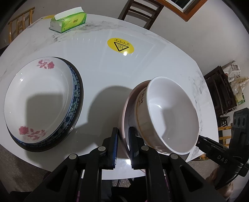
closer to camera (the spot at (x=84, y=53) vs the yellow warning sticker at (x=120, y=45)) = spot at (x=84, y=53)
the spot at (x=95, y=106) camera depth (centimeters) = 18.5
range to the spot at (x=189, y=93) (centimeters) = 34.2
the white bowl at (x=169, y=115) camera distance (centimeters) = 16.5
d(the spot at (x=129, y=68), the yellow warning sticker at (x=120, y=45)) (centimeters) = 11.2
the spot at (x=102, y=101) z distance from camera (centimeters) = 19.5
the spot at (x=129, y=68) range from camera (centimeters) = 25.5
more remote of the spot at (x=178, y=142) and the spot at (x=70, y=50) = spot at (x=70, y=50)
